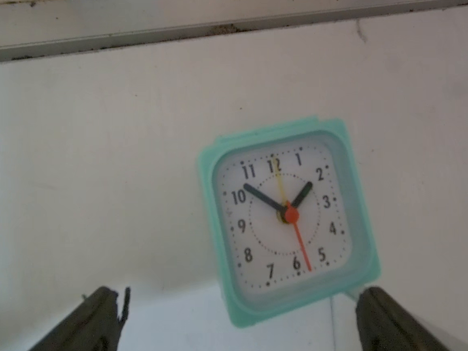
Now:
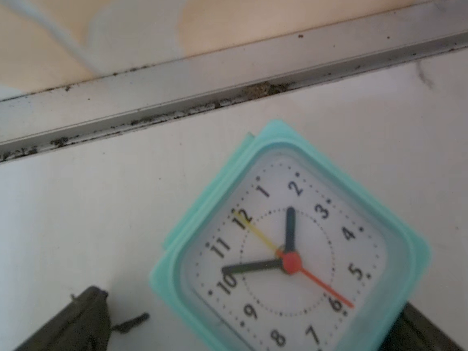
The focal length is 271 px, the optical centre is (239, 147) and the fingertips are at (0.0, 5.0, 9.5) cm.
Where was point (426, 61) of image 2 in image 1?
[363, 20]
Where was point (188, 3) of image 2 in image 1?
out of view
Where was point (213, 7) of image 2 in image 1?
out of view
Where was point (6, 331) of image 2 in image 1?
out of view
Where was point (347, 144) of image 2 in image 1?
[297, 81]
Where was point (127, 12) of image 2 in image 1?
out of view
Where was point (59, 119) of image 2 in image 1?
[23, 34]
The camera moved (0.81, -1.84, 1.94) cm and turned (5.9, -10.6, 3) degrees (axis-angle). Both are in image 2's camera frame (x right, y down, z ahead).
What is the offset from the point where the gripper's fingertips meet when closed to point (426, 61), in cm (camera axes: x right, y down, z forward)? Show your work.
Match in image 1: (363, 20)
Lens distortion: small, but non-square pixels can throw off triangulation
Depth by eye ≈ 12.6 cm
Right of the camera ≈ 8.7 cm
Down from the camera ≈ -3.8 cm
Offset = (right, down, depth) - fingertips = (8.7, -3.8, 12.6) - (0.0, 5.0, 9.5) = (8.7, -8.8, 3.1) cm
Between the fingers? no
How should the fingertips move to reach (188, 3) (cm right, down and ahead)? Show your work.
Match in image 1: out of view, so can't triangulate
Depth by eye ≈ 10.9 cm
Right of the camera ≈ -2.1 cm
Down from the camera ≈ -5.5 cm
Offset = (right, down, depth) - fingertips = (-2.1, -5.5, 10.9) - (0.0, 5.0, 9.5) = (-2.1, -10.5, 1.4) cm
Between the fingers? no
